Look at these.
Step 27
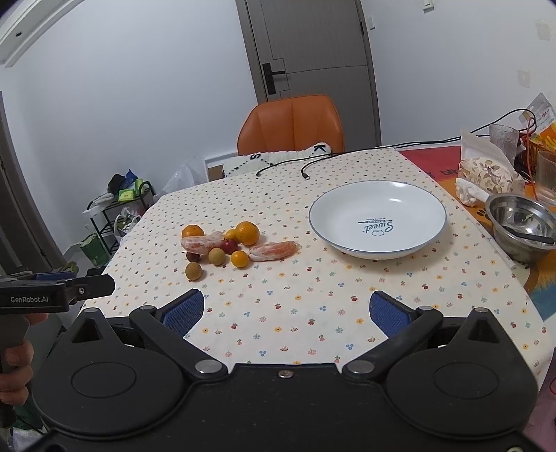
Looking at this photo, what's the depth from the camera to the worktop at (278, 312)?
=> 28.9 cm.
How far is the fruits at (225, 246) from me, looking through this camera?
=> 39.9 cm.
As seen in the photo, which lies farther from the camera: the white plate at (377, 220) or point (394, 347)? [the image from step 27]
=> The white plate at (377, 220).
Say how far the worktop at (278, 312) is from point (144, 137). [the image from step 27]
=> 198.5 cm.
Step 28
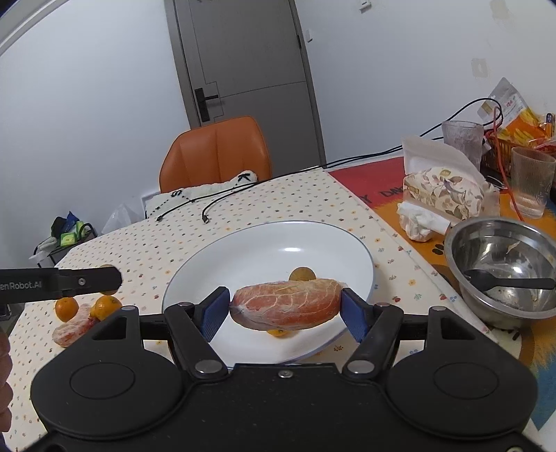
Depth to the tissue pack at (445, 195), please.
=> 29.5 cm.
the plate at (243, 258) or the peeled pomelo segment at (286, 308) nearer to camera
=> The peeled pomelo segment.
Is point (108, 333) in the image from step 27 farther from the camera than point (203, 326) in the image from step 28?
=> No.
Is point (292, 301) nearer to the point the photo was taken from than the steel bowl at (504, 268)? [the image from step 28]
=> Yes.
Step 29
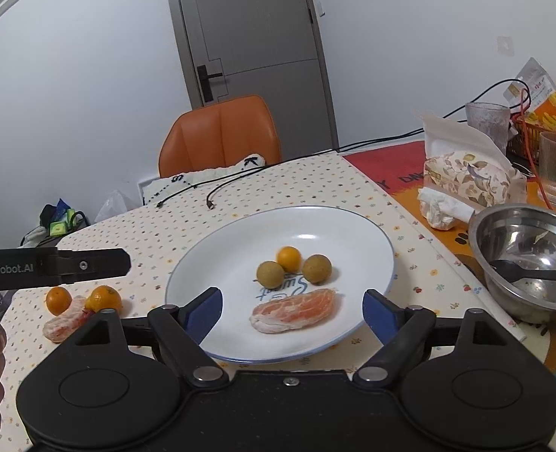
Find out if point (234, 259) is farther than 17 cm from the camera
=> Yes.
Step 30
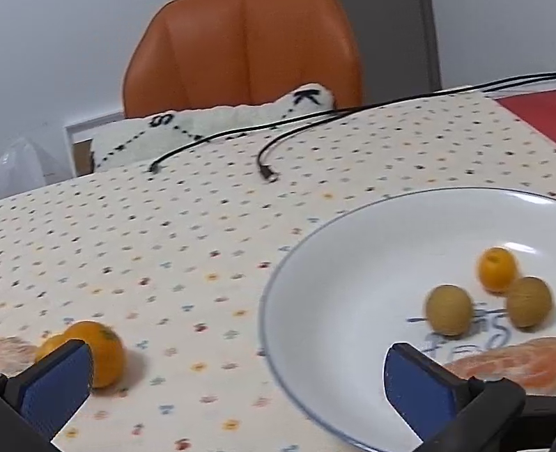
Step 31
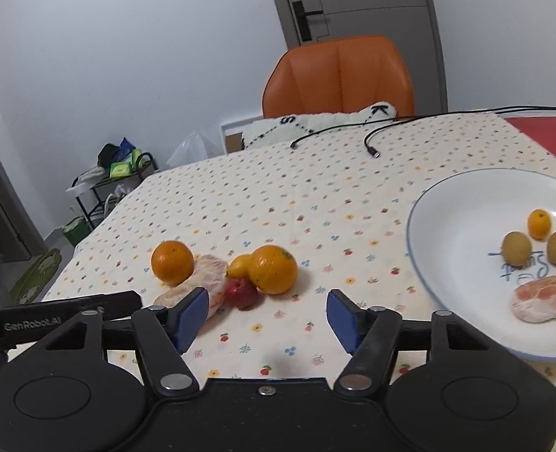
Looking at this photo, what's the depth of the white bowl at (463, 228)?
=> 22.9 cm.
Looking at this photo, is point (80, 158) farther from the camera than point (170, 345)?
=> Yes.
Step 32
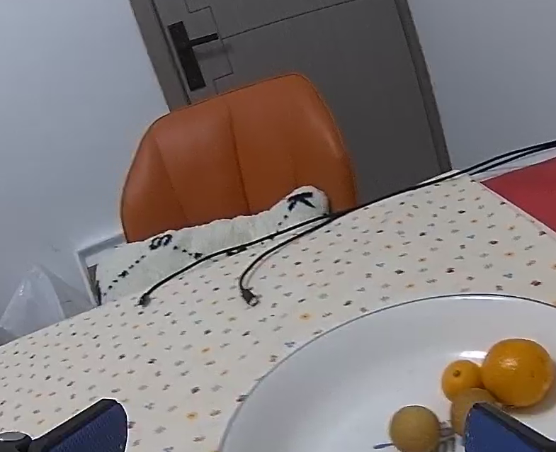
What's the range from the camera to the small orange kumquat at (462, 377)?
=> 25.5 cm.
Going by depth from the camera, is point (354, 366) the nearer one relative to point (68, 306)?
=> Yes.
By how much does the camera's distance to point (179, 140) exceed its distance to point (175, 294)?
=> 46.8 cm.
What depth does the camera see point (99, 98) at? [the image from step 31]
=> 164.0 cm.
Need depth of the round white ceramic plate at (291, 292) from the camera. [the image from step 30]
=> 27.4 cm.
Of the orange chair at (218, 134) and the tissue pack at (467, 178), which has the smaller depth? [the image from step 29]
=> The tissue pack.
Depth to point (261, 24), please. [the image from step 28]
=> 134.7 cm.
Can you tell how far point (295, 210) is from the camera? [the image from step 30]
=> 41.7 cm.
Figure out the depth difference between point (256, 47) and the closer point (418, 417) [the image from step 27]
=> 142.4 cm.
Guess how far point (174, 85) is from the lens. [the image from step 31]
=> 160.8 cm.
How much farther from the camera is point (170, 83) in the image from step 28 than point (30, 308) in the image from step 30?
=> 103.2 cm.
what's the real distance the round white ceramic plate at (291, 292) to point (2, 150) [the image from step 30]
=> 181.9 cm.
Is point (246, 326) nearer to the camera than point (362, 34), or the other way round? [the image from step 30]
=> Point (246, 326).
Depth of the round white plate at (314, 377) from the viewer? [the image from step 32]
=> 30.1 cm.
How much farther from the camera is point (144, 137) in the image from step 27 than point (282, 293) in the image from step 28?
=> 159.7 cm.
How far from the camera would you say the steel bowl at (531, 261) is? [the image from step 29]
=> 18.3 cm.
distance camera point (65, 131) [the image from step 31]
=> 176.7 cm.
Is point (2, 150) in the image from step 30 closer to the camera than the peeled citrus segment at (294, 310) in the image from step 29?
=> No.
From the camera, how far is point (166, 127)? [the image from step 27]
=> 171.5 cm.
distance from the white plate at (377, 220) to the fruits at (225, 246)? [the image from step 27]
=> 24.2 cm.
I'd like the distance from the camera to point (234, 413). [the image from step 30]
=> 24.8 cm.
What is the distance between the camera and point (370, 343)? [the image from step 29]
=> 19.2 cm.
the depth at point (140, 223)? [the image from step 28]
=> 55.7 cm.
